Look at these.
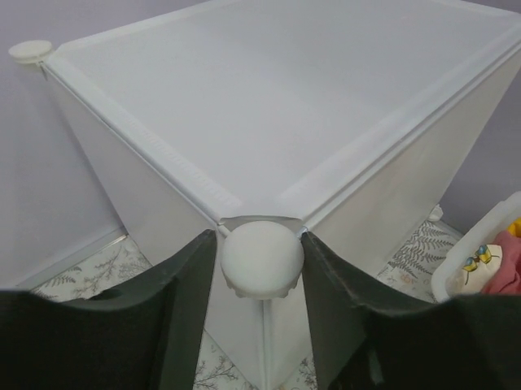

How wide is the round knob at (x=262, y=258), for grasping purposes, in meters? 0.034
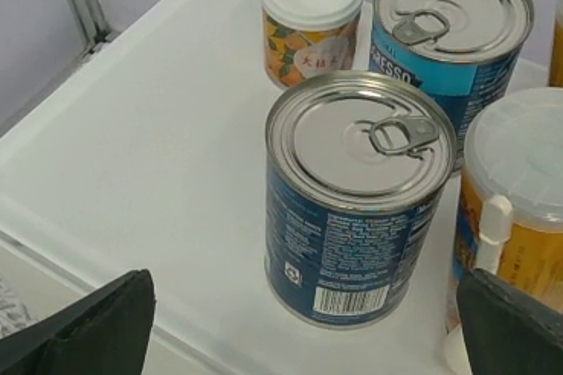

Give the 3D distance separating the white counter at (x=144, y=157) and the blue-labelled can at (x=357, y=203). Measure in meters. 0.191
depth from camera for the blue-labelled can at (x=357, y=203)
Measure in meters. 0.247
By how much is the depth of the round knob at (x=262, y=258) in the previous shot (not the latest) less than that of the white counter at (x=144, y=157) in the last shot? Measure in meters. 0.258
